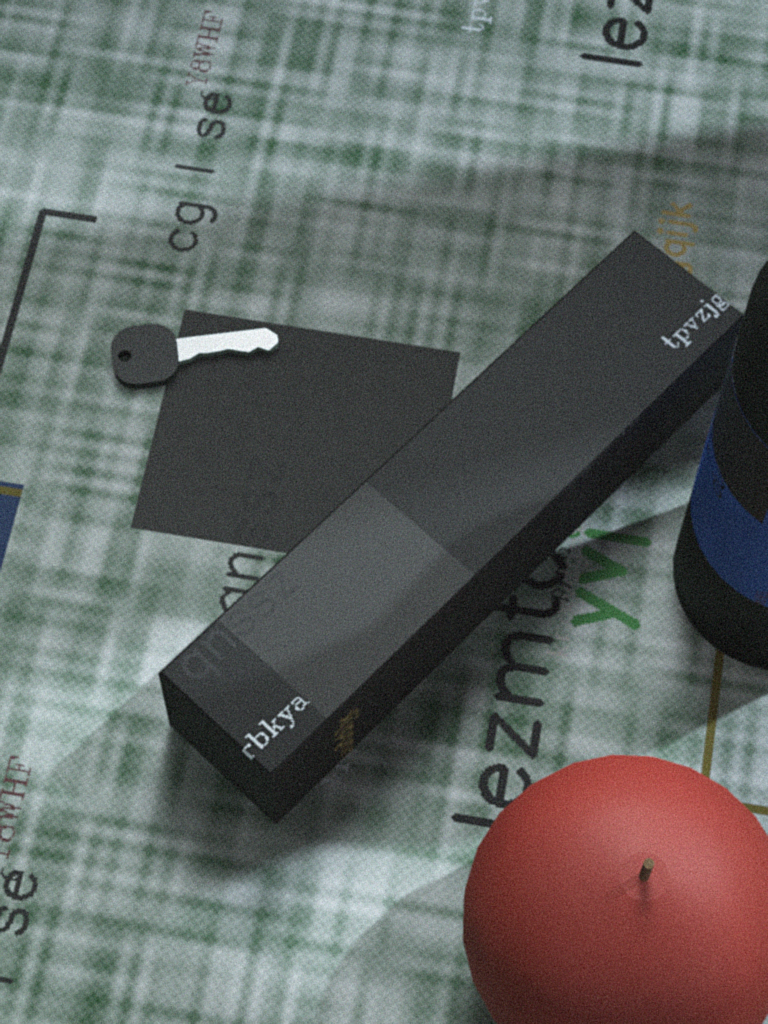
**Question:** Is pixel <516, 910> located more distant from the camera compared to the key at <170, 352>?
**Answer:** No

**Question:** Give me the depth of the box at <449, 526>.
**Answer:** 606 millimetres

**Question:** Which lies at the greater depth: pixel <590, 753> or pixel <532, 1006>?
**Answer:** Pixel <590, 753>

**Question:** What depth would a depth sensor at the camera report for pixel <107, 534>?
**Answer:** 648 millimetres

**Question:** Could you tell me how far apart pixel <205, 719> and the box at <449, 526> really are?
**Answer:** 83 millimetres

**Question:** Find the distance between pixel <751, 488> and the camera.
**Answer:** 553 millimetres

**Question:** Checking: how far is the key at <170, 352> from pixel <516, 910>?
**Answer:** 217 millimetres

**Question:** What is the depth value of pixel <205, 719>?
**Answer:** 585 millimetres

